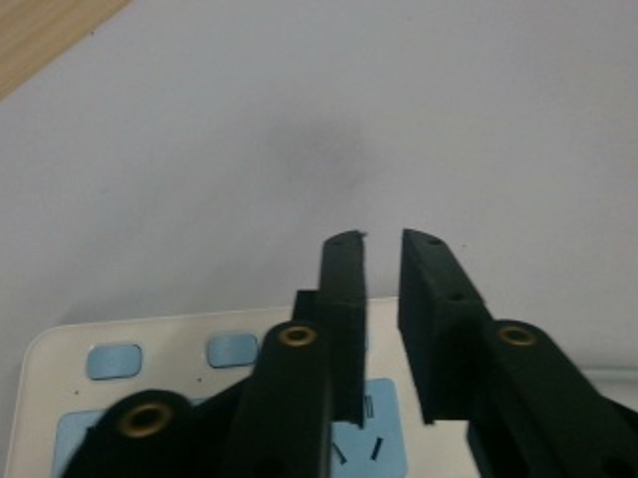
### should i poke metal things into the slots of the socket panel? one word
no

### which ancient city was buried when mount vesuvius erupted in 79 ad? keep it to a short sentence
pompeii was buried by the eruption, along with nearby herculaneum.

### Q: distance between the point at pixel <168, 333> and pixel <481, 427> (m)? Leave out the unit.
0.125

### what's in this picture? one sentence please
a dark two-fingered gripper is held over a white power strip with light blue sockets and buttons, lying on a pale grey surface.

